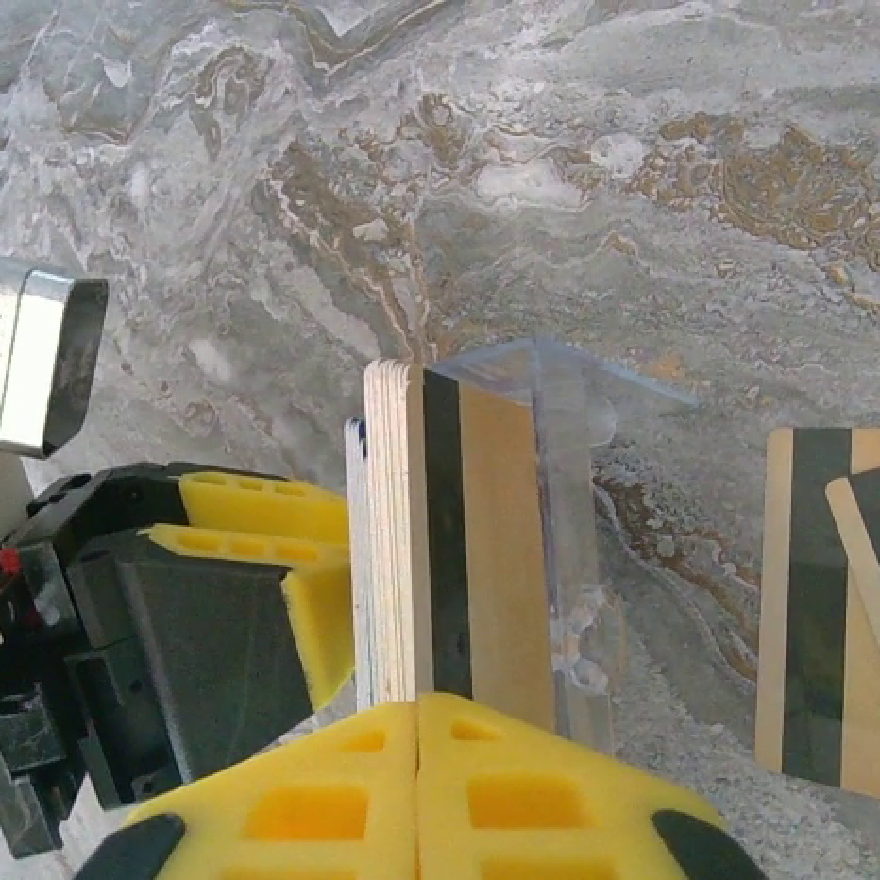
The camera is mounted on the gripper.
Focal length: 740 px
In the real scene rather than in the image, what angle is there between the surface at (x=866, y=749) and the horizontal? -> about 2 deg
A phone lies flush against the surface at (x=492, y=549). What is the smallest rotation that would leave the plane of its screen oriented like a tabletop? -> about 90 deg
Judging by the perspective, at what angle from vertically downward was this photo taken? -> about 34 deg
